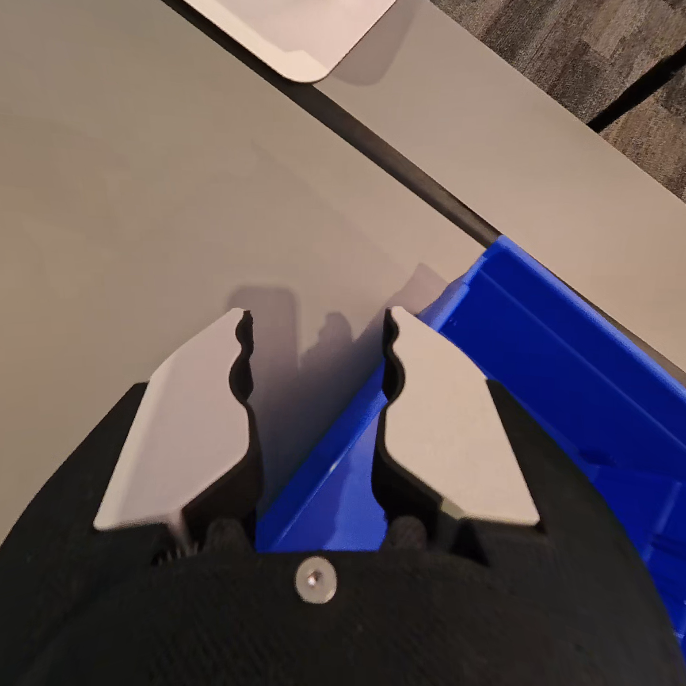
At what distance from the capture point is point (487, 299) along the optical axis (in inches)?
8.64

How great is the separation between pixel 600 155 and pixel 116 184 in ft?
1.390

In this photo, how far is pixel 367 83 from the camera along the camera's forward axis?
300 mm

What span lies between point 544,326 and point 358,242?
140 mm

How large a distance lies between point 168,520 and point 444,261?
275 millimetres

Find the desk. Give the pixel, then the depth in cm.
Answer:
[81,182], 23.4 cm

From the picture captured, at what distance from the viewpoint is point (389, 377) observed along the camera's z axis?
0.106 m

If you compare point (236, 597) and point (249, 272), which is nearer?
point (236, 597)

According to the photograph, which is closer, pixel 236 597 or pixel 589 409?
pixel 236 597

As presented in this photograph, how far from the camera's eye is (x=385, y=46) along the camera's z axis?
0.311 metres

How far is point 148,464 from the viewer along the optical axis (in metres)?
0.070

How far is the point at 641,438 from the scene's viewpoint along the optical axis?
0.785 feet

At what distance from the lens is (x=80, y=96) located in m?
0.242

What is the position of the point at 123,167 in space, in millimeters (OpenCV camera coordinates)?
(-158, -127, 242)

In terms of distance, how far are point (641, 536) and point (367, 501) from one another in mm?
172

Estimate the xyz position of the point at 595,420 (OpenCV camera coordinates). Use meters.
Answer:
(0.168, 0.051, 0.252)

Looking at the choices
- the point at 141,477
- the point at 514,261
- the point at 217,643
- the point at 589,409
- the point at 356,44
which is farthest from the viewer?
the point at 356,44

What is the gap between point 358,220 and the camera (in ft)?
0.918
